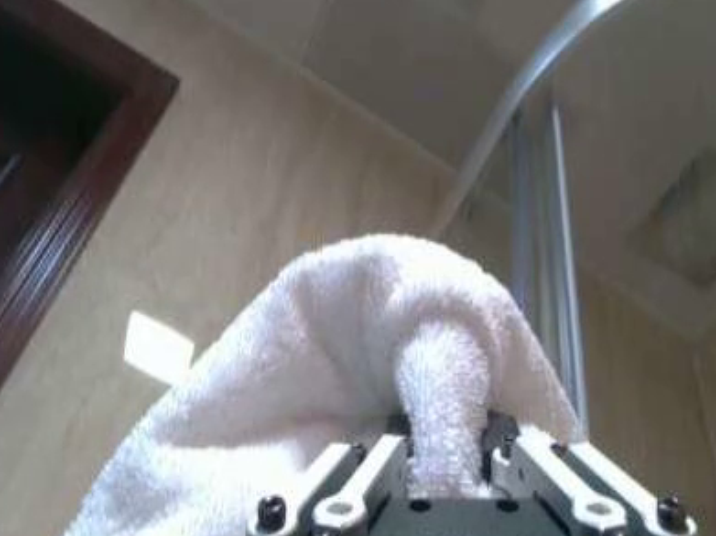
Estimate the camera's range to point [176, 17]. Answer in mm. 1369 mm
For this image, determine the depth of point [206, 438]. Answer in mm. 244 mm
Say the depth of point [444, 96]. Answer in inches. 55.2 in
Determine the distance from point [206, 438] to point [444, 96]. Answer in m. 1.241 m
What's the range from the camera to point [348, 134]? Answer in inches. 55.7 in
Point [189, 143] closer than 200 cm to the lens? Yes
